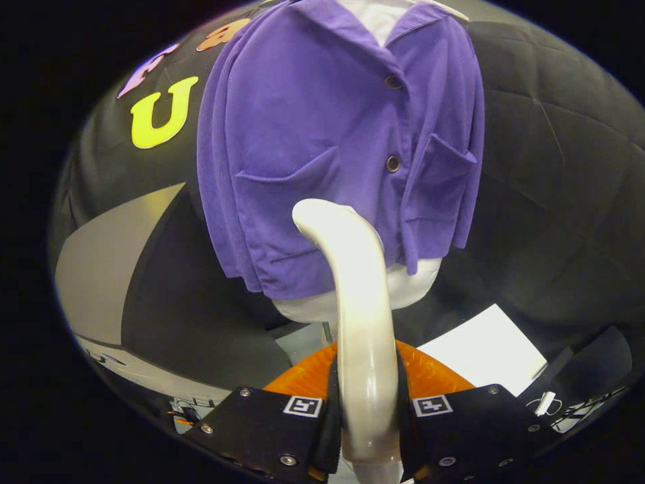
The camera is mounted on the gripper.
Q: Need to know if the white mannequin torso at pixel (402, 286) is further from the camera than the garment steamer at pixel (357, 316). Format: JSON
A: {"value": true}
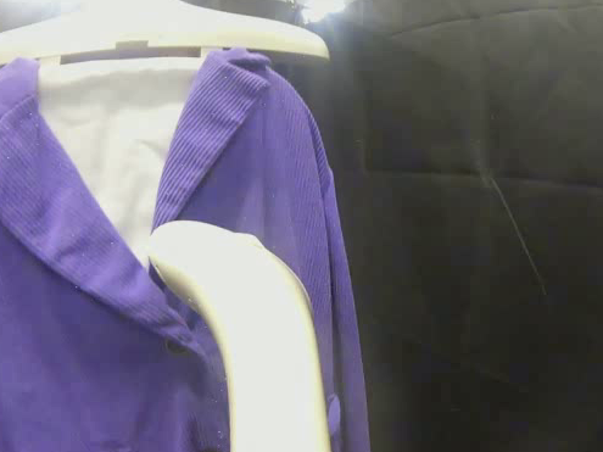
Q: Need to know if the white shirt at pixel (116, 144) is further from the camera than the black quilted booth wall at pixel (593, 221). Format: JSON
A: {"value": false}
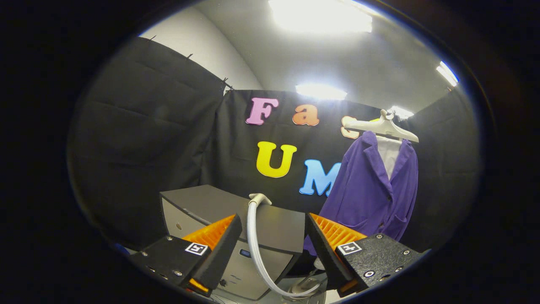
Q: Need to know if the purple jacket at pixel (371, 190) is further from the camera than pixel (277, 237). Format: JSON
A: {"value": true}
